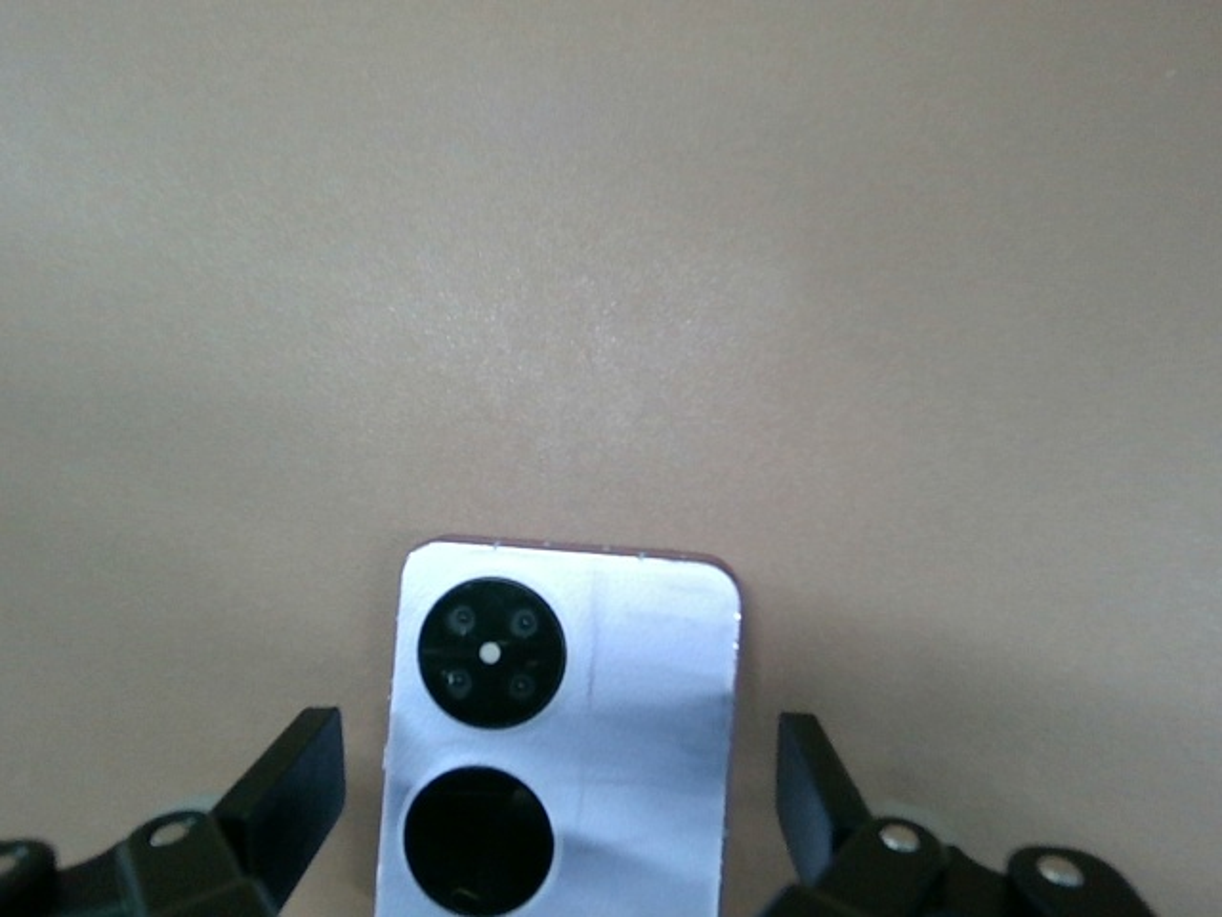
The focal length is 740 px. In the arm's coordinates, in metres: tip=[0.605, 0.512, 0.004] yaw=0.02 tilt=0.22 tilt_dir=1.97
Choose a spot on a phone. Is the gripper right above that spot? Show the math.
Phone: pixel (562, 746)
Going straight down, the gripper lands at: (567, 730)
Error right in the picture ≈ -0.001 m
Error up in the picture ≈ -0.002 m
Picture right, in the arm's axes = (cos(yaw), sin(yaw)) = (cos(0.02), sin(0.02)) = (1.000, 0.020)
Picture up, in the arm's axes = (-sin(yaw), cos(yaw)) = (-0.020, 1.000)
Move = error right × picture right + error up × picture up = -0.001 × (1.000, 0.020) + (-0.002) × (-0.020, 1.000) = (-0.001, -0.002) m
Target = tip + move = (0.605, 0.512) + (-0.001, -0.002) = (0.604, 0.510) m
Length of the move = √((-0.001)² + (-0.002)²) = 0.002 m
Lined up (within 0.02 m)? 0.002 < 0.02, so yes
